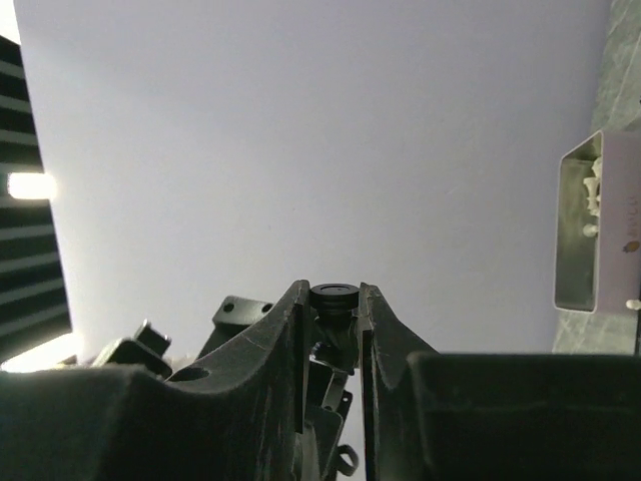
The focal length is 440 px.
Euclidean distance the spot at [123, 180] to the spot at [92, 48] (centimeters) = 20.6
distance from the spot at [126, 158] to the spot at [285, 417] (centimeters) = 72.2
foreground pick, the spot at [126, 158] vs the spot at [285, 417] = spot at [285, 417]
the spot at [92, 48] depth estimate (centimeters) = 69.7
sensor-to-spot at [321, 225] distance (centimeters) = 67.8
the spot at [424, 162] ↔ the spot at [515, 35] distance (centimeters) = 21.1
